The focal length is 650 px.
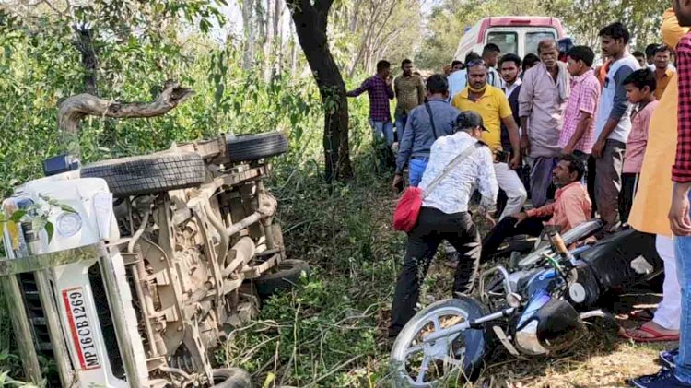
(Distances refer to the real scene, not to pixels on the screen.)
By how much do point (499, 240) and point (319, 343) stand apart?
63.5 inches

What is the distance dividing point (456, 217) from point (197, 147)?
1782 millimetres

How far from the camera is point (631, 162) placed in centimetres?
467

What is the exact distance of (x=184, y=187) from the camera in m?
3.55

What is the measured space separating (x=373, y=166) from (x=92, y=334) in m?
5.76

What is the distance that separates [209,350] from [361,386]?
989 millimetres

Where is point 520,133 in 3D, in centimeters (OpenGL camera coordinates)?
(168, 59, -628)

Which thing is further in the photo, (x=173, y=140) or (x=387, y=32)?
(x=387, y=32)

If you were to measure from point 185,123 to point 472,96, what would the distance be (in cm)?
327

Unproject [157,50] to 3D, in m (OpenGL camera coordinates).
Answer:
(-1.89, 1.44, -6.53)

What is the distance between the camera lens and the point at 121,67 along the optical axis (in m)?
6.57

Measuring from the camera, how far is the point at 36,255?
3027mm

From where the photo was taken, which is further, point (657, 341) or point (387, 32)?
point (387, 32)

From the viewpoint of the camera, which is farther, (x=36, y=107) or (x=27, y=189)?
(x=36, y=107)

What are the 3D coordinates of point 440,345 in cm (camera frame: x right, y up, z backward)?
(53, -84, -361)

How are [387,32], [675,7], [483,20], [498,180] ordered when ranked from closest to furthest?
[675,7] < [498,180] < [483,20] < [387,32]

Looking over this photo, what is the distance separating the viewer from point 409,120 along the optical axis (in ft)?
17.2

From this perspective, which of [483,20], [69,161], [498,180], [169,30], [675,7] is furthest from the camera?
[483,20]

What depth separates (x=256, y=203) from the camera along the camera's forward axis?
5.11 metres

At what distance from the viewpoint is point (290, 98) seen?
6.71m

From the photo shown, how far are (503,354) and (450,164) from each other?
1185 mm

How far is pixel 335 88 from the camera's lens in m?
7.38

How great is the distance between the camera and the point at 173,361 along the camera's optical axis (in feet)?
11.9
